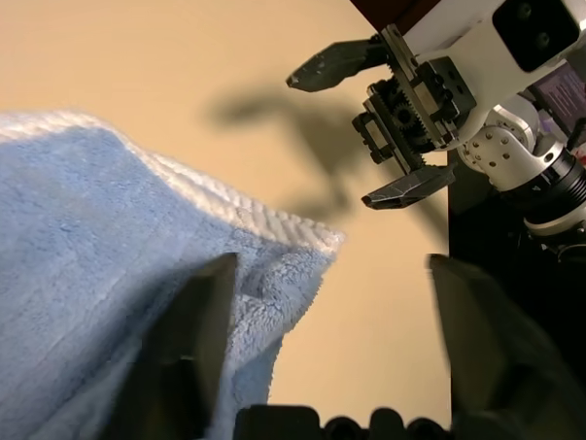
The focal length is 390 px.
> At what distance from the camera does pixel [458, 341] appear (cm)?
Somewhere near 10.1 cm.
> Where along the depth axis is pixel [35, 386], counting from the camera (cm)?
About 10.5 cm.
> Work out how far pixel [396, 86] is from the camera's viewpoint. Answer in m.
It's 0.257 m away.
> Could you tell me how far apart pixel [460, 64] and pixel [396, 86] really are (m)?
roughly 0.042 m
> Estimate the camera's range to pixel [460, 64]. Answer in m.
0.246 m from the camera.
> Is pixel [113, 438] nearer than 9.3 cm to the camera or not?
Yes
